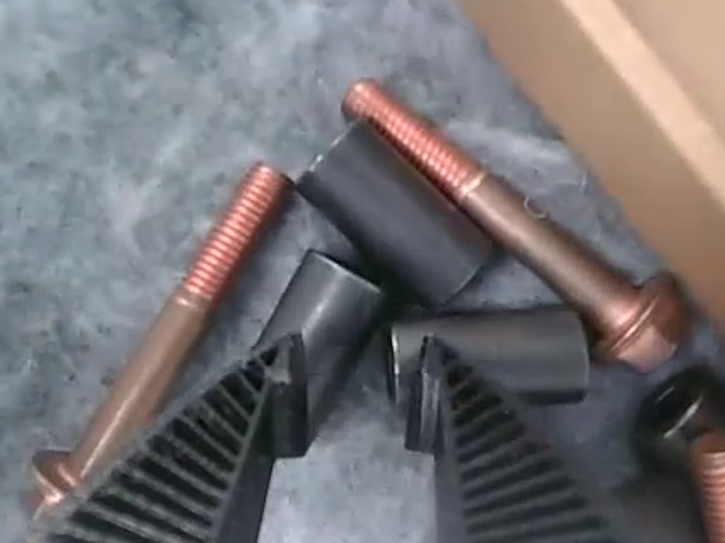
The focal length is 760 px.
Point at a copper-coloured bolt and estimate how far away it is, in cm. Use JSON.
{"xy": [145, 380], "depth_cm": 13.2}
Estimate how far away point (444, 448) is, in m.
0.10
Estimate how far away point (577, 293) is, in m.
0.14
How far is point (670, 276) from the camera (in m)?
0.14
